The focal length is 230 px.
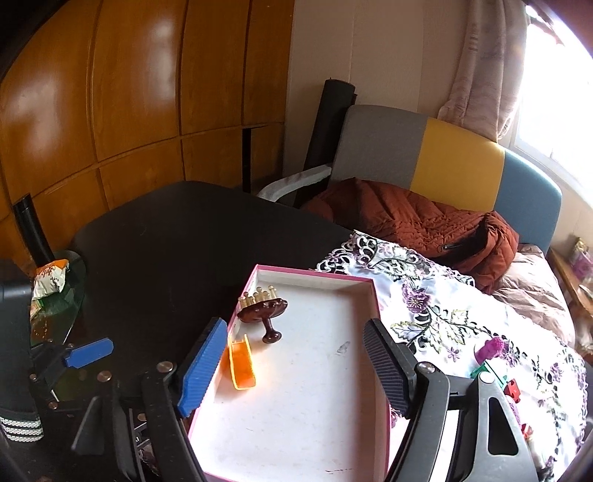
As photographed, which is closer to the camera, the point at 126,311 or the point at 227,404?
the point at 227,404

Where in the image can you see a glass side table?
(70, 297)

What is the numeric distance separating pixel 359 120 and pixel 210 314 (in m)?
1.003

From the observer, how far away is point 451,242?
22.39 inches

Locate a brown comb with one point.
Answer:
[265, 310]

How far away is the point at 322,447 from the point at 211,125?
3.836ft

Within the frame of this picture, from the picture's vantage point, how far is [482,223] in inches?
21.95

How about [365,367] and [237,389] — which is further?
[365,367]

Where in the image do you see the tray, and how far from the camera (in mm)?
(319, 276), 349 mm

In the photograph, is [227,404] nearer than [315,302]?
Yes

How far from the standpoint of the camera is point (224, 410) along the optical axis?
0.198 meters

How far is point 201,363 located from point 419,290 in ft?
1.328

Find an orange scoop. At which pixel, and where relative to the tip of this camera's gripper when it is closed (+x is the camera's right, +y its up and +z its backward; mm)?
[243,365], offset (-59, -82, -101)

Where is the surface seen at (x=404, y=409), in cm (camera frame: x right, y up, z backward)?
(3.8, -5.3, -6.0)

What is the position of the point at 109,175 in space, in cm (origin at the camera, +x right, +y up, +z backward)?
(-68.2, 30.7, -58.9)

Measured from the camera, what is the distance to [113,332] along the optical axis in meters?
0.253

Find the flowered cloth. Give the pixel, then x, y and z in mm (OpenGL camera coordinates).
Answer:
(445, 315), at (260, -97, -325)

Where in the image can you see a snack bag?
(50, 280)

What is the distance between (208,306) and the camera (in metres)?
0.319

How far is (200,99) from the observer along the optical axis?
0.764 m

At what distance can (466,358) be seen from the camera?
25.5 cm

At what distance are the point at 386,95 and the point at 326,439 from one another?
135.0 centimetres

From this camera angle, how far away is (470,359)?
252 mm
